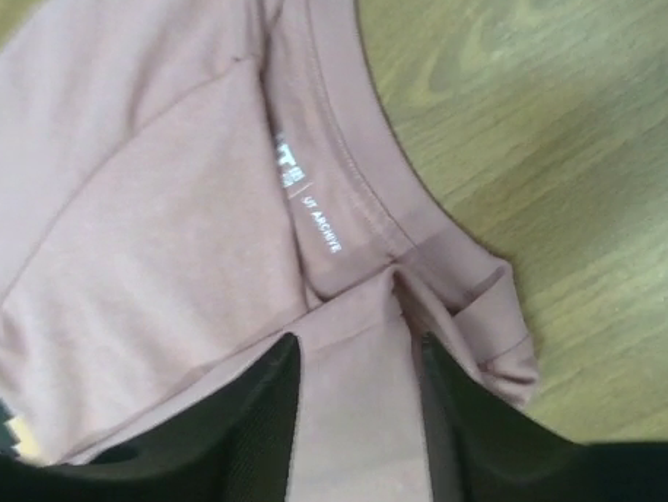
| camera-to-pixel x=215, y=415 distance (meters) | 0.093 |
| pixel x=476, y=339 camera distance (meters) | 0.219 |
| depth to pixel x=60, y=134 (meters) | 0.265 |
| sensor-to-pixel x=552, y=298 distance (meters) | 0.213 |
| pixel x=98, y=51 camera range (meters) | 0.246 |
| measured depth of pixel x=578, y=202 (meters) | 0.202 |
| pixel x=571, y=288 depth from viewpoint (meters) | 0.210 |
